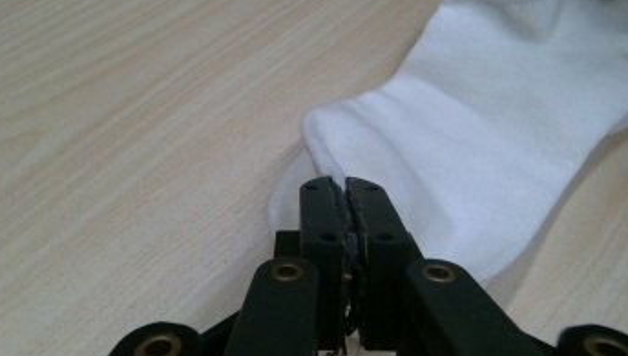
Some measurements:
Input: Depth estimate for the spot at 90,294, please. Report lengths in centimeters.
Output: 12.6 cm
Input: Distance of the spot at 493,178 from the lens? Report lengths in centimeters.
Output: 14.3 cm
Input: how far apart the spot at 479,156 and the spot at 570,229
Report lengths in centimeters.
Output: 4.1 cm
